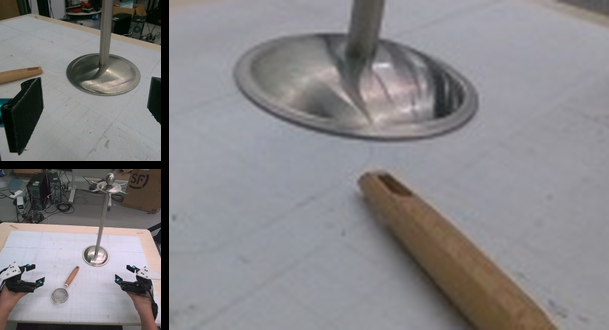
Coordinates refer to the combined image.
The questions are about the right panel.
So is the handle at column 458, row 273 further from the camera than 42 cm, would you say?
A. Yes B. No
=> B
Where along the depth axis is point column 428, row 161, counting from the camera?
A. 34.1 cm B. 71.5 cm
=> A
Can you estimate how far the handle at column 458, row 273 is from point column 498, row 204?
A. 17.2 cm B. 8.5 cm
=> B
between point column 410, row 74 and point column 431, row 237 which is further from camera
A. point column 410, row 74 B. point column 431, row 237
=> A
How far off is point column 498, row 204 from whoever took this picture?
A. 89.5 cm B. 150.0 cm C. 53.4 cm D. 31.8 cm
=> D
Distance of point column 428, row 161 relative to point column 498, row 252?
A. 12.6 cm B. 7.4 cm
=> B
